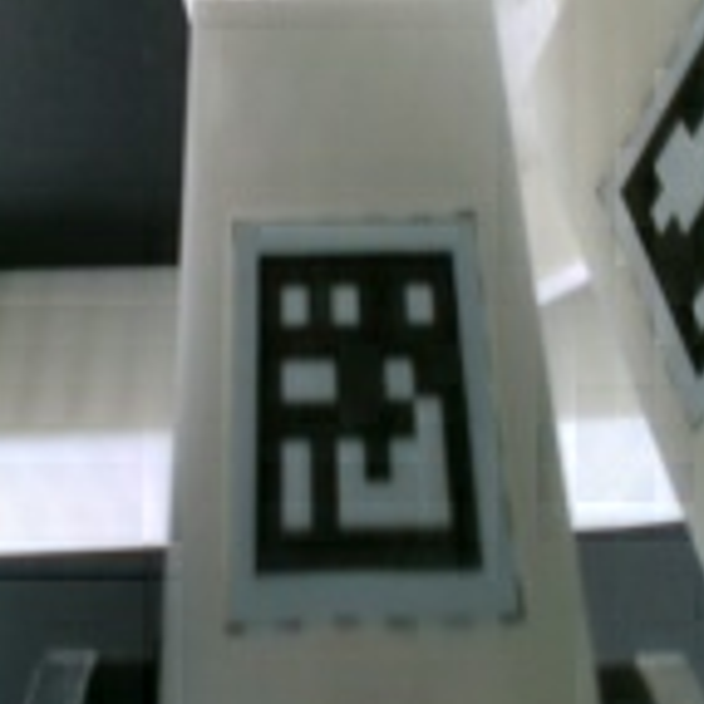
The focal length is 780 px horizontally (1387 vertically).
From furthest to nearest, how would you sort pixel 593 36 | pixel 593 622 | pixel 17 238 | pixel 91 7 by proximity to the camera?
1. pixel 593 622
2. pixel 17 238
3. pixel 91 7
4. pixel 593 36

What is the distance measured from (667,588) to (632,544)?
18 mm

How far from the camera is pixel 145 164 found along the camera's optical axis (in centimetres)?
16.7

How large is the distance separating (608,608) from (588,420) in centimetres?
8.7

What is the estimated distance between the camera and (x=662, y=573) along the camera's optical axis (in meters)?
0.237

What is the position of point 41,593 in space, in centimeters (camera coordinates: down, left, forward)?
(3.9, 8.8, 21.9)

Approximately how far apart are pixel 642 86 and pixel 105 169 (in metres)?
0.110

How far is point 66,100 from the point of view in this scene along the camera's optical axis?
159mm

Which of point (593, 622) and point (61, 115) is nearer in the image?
point (61, 115)

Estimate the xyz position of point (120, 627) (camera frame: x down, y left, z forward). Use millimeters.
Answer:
(46, 68, 228)

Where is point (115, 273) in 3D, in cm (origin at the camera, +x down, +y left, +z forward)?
(-1.0, 5.4, 17.6)

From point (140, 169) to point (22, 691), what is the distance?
11.9 centimetres

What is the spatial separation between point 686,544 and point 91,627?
174 mm

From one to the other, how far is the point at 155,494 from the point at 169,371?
15 mm

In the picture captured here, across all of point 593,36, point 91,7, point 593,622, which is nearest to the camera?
point 593,36

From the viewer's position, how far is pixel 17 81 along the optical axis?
15.7 centimetres

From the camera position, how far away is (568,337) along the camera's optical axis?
0.584 feet

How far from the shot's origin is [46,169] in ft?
0.543

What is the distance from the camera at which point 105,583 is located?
0.220m

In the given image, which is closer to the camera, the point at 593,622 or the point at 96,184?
the point at 96,184

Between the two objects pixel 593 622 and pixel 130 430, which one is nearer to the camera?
pixel 130 430

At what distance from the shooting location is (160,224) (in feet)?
0.569

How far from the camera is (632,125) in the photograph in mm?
110
